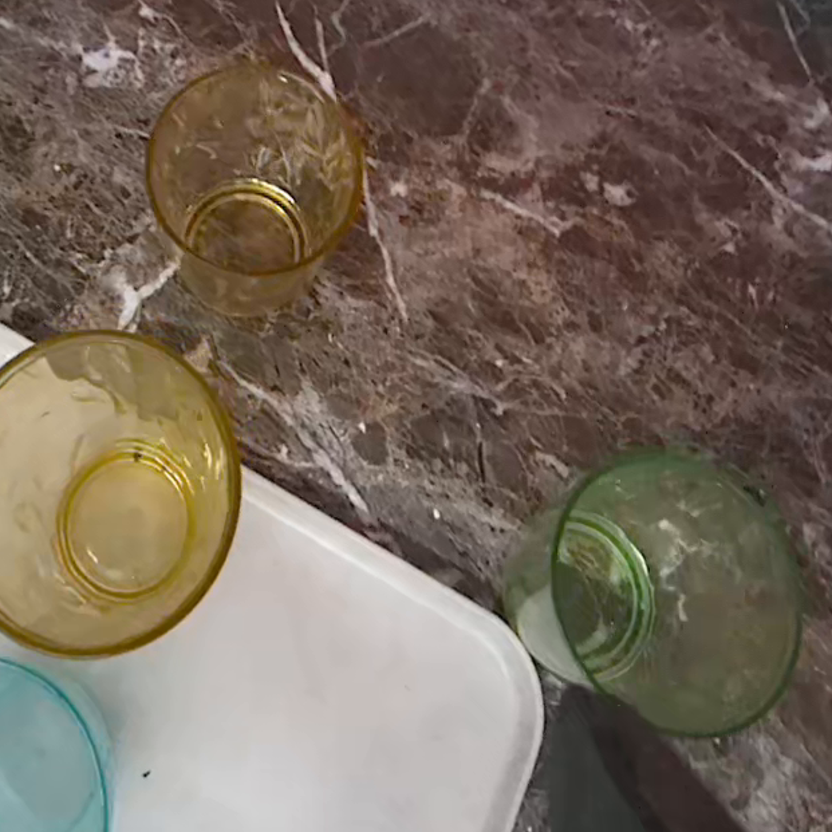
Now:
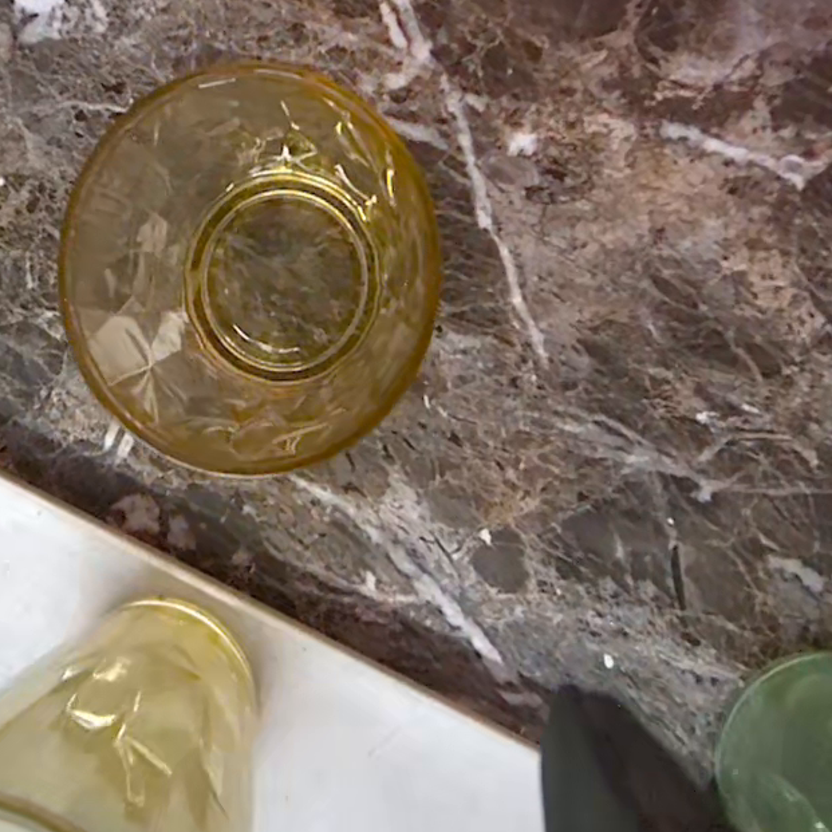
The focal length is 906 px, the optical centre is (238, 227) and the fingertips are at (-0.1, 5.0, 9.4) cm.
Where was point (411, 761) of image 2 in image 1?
[303, 573]
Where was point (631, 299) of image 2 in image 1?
[459, 288]
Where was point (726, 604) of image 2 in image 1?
[510, 481]
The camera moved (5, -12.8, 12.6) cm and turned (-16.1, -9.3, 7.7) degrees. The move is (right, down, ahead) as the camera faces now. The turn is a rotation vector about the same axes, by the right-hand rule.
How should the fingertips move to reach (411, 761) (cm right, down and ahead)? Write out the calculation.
Match in image 1: (303, 573)
Lens distortion: small
With the camera's turn undone = (303, 573) rotated by (16.1, 9.3, -7.7) degrees = (474, 288)
Disparity in y = 288 - 761 = -473 px
Pixels from centre = 288 - 227 = 61 px
Depth = (focal length * move down - pixels from centre * move ahead) / disparity = (906 * (-12.8) - 61 * 12.6) / (-473) = (-11596.8 - 768.6) / (-473) = -12365.4 / (-473) = 26.1 cm
Right of the camera ≈ 5.0 cm
Down from the camera ≈ 14.3 cm
From the fingertips = (right, down, depth) - fingertips = (5.0, 14.3, 26.1) - (-0.1, 5.0, 9.4) = (5.1, 9.3, 16.7) cm
Between the fingers? no
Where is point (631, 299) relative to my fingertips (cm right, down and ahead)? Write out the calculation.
Match in image 1: (459, 288)
Lens distortion: small
With the camera's turn undone = (459, 288) rotated by (16.1, 9.3, -7.7) degrees = (620, -17)
Disparity in y = -17 - 299 = -316 px
Pixels from centre = -17 - 227 = -244 px
Depth = (focal length * move down - pixels from centre * move ahead) / disparity = (906 * (-12.8) - (-244) * 12.6) / (-316) = (-11596.8 - (-3074.4)) / (-316) = -8522.4 / (-316) = 27.0 cm
Right of the camera = (x - centre x) * depth / focal length = (631 - 238) * 27.0 / 906 = 11.7 cm
Down from the camera = (y - centre y) * depth / focal length = (299 - 227) * 27.0 / 906 = 2.1 cm
From the fingertips = (right, down, depth) - fingertips = (11.7, 2.1, 27.0) - (-0.1, 5.0, 9.4) = (11.8, -2.9, 17.6) cm
Between the fingers? no
